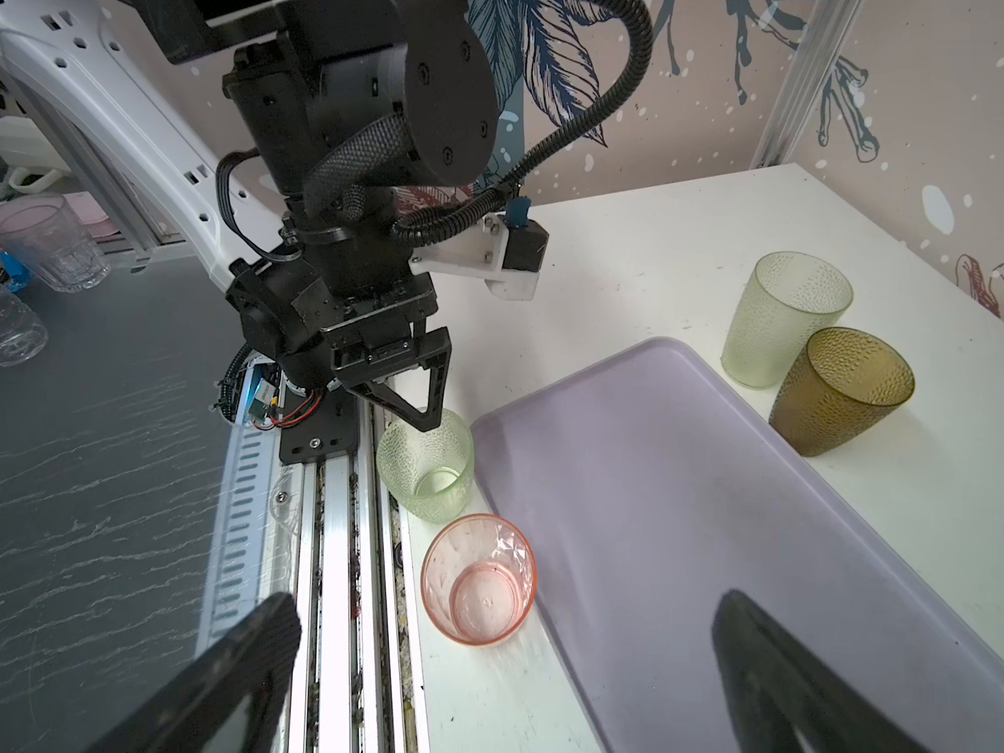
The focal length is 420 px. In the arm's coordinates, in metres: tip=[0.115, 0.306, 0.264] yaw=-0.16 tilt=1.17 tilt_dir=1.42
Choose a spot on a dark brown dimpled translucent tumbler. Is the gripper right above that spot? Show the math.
Dark brown dimpled translucent tumbler: pixel (841, 403)
Going straight down, the gripper lands at: (509, 706)
Error right in the image ≈ 0.257 m
Error up in the image ≈ 0.167 m
Image right, in the arm's axes = (cos(yaw), sin(yaw)) = (cos(-0.16), sin(-0.16)) = (0.987, -0.159)
Image up, in the arm's axes = (-sin(yaw), cos(yaw)) = (0.159, 0.987)
Move = error right × image right + error up × image up = 0.257 × (0.987, -0.159) + 0.167 × (0.159, 0.987) = (0.280, 0.124) m
New position = tip + move = (0.115, 0.306) + (0.280, 0.124) = (0.395, 0.430) m
Distance to move = √(0.280² + 0.124²) = 0.306 m
Lined up (within 0.02 m)? 0.306 ≥ 0.02, so no
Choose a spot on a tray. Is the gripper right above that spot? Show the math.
Tray: pixel (666, 506)
Going straight down, the gripper lands at: (509, 706)
Error right in the image ≈ 0.138 m
Error up in the image ≈ 0.131 m
Image right, in the arm's axes = (cos(yaw), sin(yaw)) = (cos(-0.16), sin(-0.16)) = (0.987, -0.159)
Image up, in the arm's axes = (-sin(yaw), cos(yaw)) = (0.159, 0.987)
Move = error right × image right + error up × image up = 0.138 × (0.987, -0.159) + 0.131 × (0.159, 0.987) = (0.157, 0.107) m
New position = tip + move = (0.115, 0.306) + (0.157, 0.107) = (0.272, 0.413) m
Distance to move = √(0.157² + 0.107²) = 0.190 m
Lined up (within 0.02 m)? 0.190 ≥ 0.02, so no
